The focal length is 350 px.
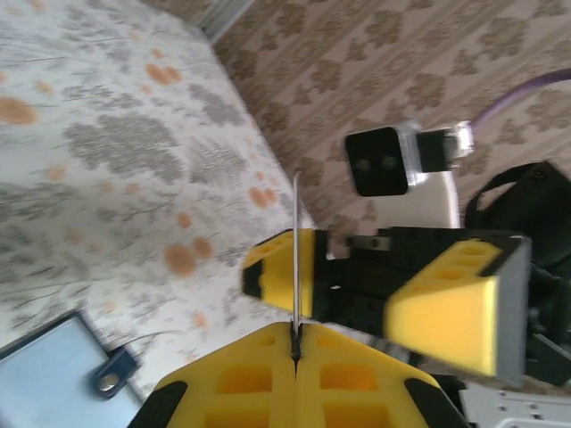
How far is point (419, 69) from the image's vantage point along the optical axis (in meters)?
0.608

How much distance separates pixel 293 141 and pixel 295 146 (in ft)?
0.039

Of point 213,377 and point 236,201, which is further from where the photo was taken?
point 236,201

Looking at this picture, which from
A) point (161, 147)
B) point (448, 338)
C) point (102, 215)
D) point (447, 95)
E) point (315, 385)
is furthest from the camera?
point (447, 95)

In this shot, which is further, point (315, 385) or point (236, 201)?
point (236, 201)

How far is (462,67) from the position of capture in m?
0.577

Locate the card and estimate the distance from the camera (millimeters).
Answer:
(58,379), 227 millimeters

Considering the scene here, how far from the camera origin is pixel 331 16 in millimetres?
667

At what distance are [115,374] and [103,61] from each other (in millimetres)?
378

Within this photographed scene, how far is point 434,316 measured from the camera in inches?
4.64

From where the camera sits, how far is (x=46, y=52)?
372mm

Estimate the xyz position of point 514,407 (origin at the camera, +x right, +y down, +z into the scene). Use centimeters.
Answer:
(22.8, 19.6, 34.8)

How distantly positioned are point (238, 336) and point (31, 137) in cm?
27.8

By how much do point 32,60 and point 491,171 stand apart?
64.9 cm

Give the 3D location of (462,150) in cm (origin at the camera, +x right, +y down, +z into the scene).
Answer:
(10.3, -3.8, 20.4)

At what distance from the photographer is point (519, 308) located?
0.133 meters

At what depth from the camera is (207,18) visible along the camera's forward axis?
0.754 meters

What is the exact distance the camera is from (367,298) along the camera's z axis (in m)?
0.213
